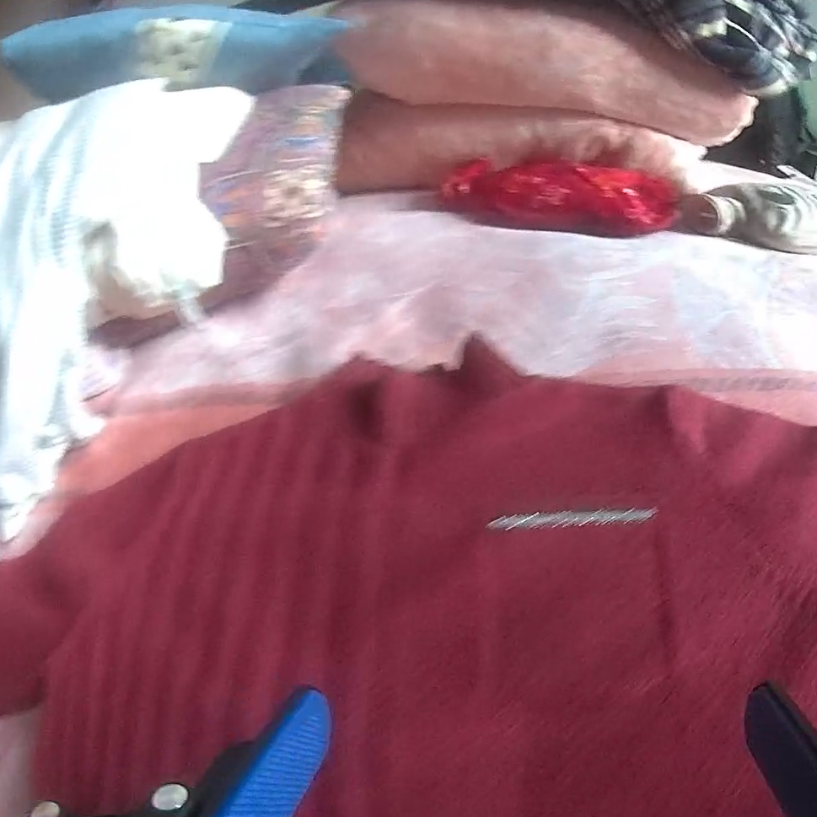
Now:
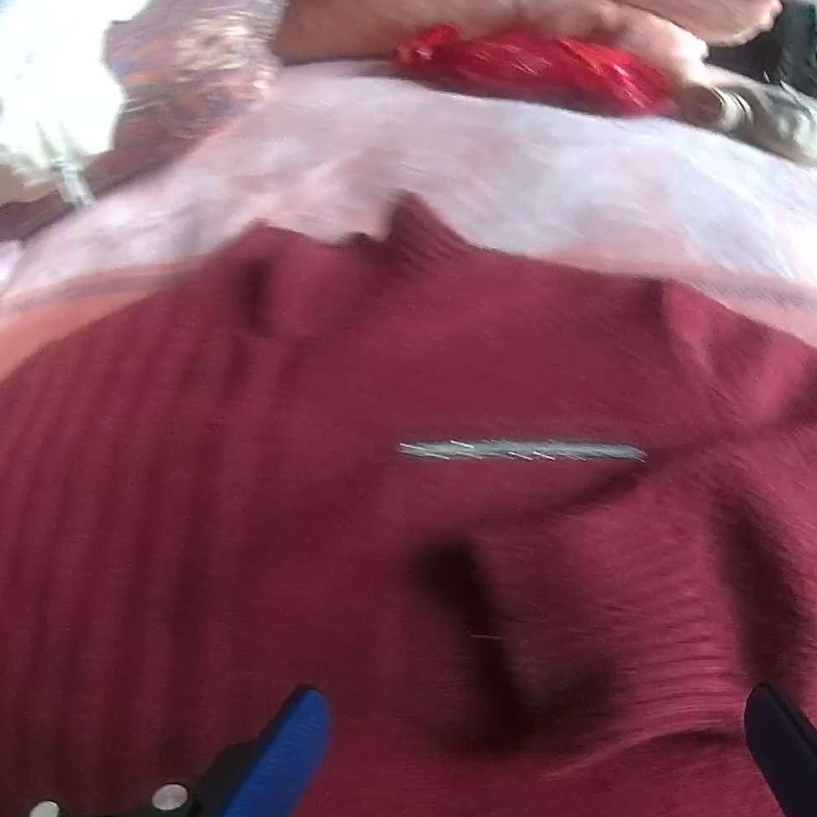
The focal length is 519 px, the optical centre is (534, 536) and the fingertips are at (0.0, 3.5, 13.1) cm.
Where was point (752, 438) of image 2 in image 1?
[736, 496]
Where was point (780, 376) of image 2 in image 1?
[761, 448]
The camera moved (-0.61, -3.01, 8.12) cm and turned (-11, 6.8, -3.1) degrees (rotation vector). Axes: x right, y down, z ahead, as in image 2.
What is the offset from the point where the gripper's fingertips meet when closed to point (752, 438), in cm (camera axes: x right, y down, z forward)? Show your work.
In image 1: (736, 496)
Lens distortion: noticeable, but triangulation still works here
With the camera's turn undone = (736, 496) rotated by (11, -6.8, 3.1) degrees = (677, 406)
Shift in x = 677 − 752 = -75 px
Pixels from centre = 677 − 534 = 143 px
Depth = (focal length × move right − pixels from centre × move ahead) ÷ shift = (519 × (-0.61) − 143 × 8.12) ÷ (-75) = (-316.59 − 1161.16) ÷ (-75) = -1477.75 ÷ (-75) = 19.7 cm
Right of the camera ≈ 8.9 cm
Down from the camera ≈ -4.1 cm
From the fingertips = (right, down, depth) − fingertips = (8.9, -4.1, 19.7) − (0.0, 3.5, 13.1) = (8.9, -7.6, 6.6) cm
Between the fingers? no
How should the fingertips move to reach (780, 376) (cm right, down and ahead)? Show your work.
In image 1: (761, 448)
Lens distortion: too large to triangulate
Depth ≈ 21.8 cm
Right of the camera ≈ 11.6 cm
Down from the camera ≈ -7.6 cm
From the fingertips = (right, down, depth) − fingertips = (11.6, -7.6, 21.8) − (0.0, 3.5, 13.1) = (11.6, -11.1, 8.7) cm
Between the fingers? no
